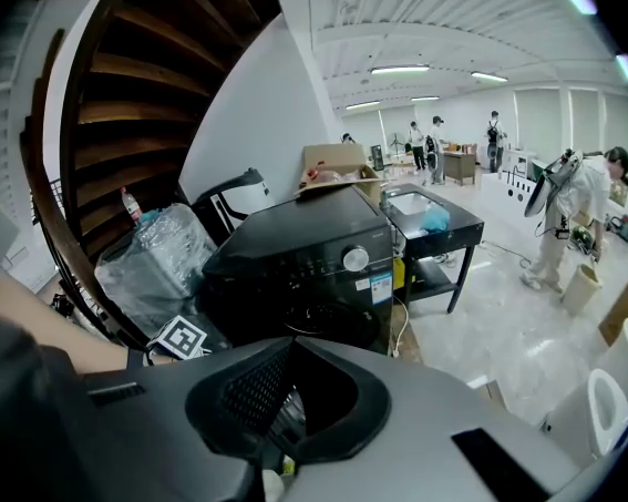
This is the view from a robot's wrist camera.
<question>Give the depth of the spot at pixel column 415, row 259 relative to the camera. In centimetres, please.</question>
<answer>About 87.7 cm from the camera.</answer>
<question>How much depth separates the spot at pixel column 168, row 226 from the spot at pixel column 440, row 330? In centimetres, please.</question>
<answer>About 47.6 cm.</answer>
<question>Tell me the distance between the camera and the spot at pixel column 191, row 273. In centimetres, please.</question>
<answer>70.3 cm from the camera.</answer>
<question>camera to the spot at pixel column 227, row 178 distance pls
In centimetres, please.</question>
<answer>The camera is 158.0 cm from the spot at pixel column 227, row 178.</answer>
